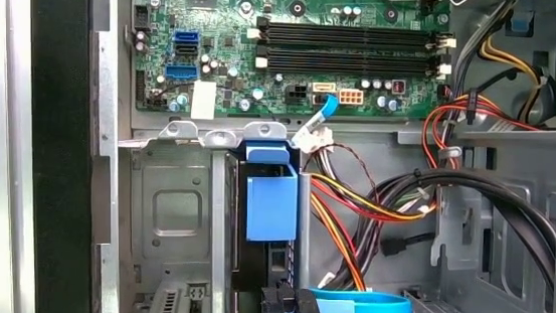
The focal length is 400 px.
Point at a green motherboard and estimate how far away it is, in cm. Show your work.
Pixel: (259, 3)
Endpoints: (134, 11), (448, 11)
Apparent span = 448 - 134 = 314 px
Physical span ≈ 24.0 cm
Distance = focal length · physical span / apparent span = 400 · 24.0 / 314 = 30.6 cm
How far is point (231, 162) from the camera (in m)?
0.166
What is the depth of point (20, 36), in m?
0.292
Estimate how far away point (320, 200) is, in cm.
25.8
